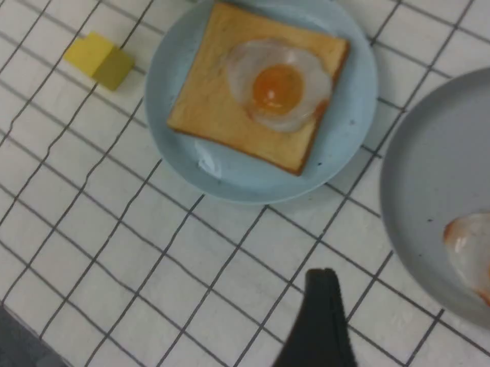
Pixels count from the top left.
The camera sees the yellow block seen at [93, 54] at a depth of 15 inches.
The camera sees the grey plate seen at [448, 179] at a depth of 13 inches.
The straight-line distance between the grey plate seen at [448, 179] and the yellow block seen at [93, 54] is 12 inches.
